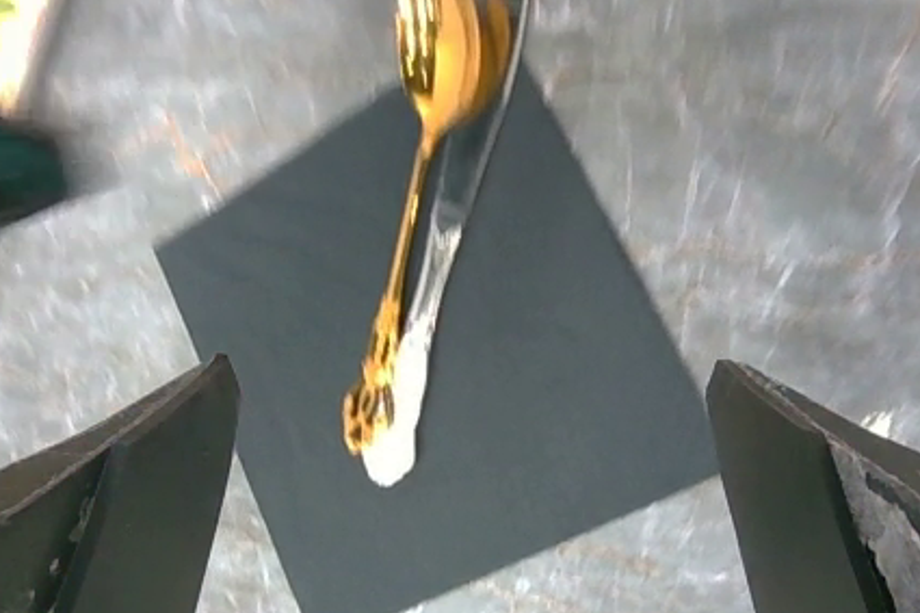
<question>does the tool need to go right to center on the dark sheet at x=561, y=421</question>
<answer>Yes.</answer>
<question>How far ahead of the fingertips is the dark sheet, measured along the gripper's pointing direction in centimetres? Number only.</question>
<answer>8.8</answer>
